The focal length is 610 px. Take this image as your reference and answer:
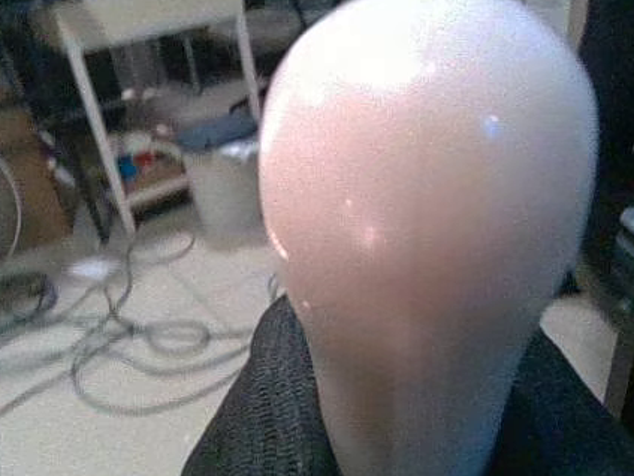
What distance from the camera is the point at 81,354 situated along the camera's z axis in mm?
1336

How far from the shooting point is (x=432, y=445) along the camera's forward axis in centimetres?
5.7

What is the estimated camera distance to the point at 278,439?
0.061 m

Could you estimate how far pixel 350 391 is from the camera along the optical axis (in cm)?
5.5

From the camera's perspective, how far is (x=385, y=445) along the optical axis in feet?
0.188

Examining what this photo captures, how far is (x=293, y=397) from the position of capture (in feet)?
0.211

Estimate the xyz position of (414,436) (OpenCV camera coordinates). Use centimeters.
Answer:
(0.9, 1.9, 5.6)

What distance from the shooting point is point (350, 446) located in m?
0.060

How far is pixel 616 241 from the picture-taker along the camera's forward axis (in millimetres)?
791

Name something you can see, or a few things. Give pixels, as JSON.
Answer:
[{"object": "pale broom handle", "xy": [426, 213]}]
